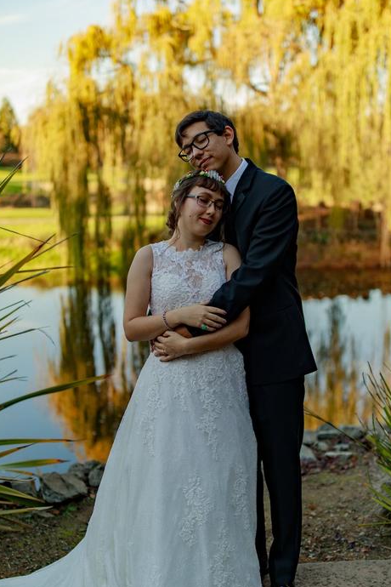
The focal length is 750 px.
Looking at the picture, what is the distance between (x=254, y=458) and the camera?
2413 mm

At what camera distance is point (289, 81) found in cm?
997

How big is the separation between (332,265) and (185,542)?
9.35 m

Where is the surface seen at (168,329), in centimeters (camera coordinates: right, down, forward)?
(-8, 11, 236)

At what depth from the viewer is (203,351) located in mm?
2364

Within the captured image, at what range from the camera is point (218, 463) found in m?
2.30

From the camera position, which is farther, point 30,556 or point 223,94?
point 223,94

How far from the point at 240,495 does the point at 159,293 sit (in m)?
0.69

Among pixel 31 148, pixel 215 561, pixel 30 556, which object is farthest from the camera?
pixel 31 148

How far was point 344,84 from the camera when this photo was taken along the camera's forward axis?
31.3 ft

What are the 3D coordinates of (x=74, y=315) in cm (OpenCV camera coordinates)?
(-182, 33, 1127)

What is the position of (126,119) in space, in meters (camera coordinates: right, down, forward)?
(-0.89, -2.22, 9.66)

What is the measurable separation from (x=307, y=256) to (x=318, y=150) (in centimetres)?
187

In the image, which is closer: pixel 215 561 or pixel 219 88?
pixel 215 561

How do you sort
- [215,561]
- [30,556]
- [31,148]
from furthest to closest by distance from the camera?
1. [31,148]
2. [30,556]
3. [215,561]

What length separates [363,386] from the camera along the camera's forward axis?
9.74 metres

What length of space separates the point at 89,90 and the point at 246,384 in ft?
26.3

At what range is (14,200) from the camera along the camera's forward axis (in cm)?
1040

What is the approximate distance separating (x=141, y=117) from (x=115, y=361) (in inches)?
132

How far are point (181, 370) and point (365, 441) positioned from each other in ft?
12.0

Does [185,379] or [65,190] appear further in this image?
[65,190]

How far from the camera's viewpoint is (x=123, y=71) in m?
10.1

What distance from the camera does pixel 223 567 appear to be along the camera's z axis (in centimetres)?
225
